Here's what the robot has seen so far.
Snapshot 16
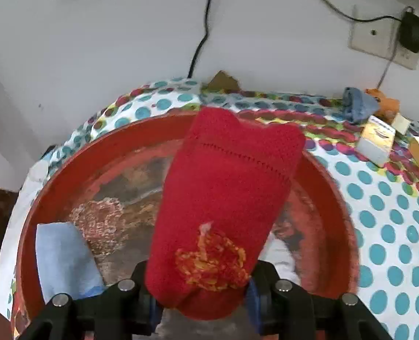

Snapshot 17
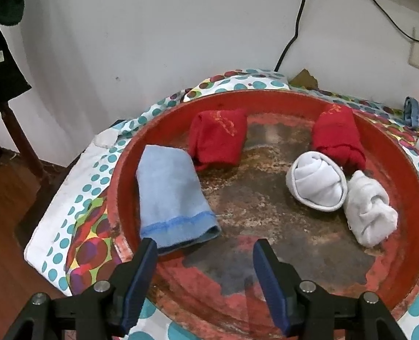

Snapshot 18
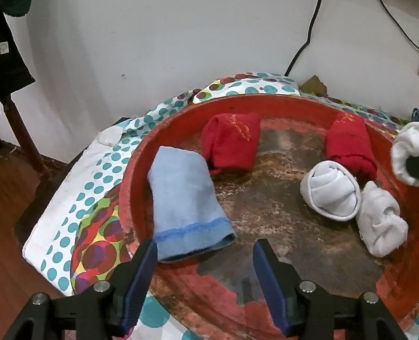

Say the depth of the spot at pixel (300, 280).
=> 0.078 m.
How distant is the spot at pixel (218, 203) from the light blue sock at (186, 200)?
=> 0.041 m.
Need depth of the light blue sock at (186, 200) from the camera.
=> 0.169 m.
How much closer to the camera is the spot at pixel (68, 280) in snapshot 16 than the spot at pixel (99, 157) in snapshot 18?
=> 0.378 m.
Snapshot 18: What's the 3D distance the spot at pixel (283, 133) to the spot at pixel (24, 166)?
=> 1.792 m.
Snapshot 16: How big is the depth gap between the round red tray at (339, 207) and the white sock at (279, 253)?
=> 0.027 m.
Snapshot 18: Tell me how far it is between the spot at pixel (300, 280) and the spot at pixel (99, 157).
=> 0.554 m.
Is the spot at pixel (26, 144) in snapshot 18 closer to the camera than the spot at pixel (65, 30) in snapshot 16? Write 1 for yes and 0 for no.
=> 0
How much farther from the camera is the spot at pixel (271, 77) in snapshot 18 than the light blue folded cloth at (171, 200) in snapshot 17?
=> 0.229 m.
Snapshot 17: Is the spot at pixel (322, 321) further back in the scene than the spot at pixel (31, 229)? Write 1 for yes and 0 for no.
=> 0
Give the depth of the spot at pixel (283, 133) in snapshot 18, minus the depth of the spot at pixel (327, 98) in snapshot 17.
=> -0.084 m.
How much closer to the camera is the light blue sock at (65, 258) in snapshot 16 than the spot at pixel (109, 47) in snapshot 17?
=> 0.373 m.
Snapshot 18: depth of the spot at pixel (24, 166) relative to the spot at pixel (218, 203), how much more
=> 1.080 m.
